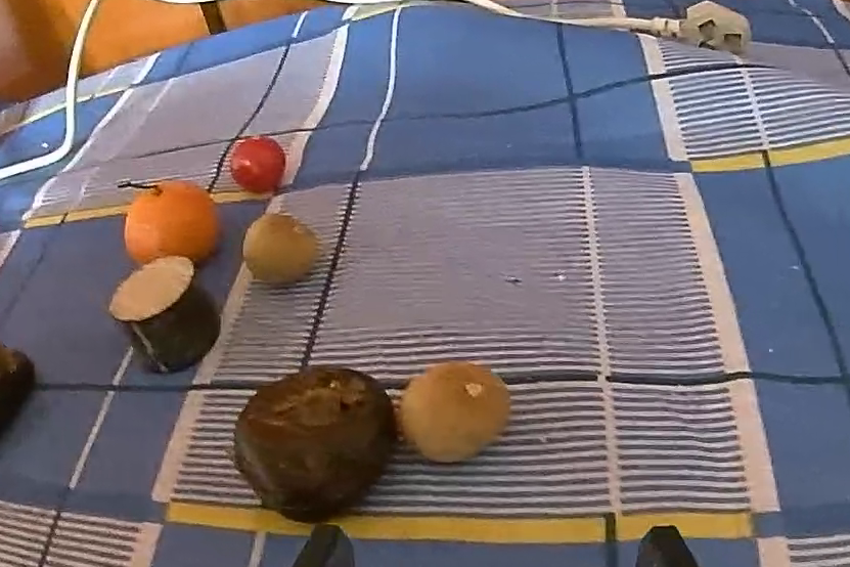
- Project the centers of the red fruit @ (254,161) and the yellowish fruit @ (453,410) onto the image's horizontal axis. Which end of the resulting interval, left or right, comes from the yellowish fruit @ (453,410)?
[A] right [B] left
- [A] right
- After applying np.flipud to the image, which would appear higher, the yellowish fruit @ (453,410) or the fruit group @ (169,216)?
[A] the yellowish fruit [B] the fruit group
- [A] the yellowish fruit
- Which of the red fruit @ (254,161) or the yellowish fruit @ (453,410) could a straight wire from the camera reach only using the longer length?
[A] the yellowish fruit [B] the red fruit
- [B] the red fruit
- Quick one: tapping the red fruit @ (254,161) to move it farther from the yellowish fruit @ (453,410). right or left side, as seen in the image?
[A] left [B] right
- [B] right
